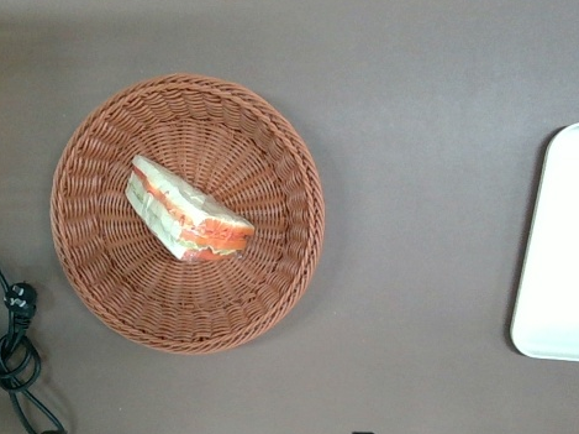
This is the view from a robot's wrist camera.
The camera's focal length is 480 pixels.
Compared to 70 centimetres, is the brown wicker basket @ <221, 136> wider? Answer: No
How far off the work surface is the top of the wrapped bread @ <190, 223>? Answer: 13.1 centimetres
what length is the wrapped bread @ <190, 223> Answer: 14.1 centimetres
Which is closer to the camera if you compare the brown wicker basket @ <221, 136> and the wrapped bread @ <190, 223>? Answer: The wrapped bread
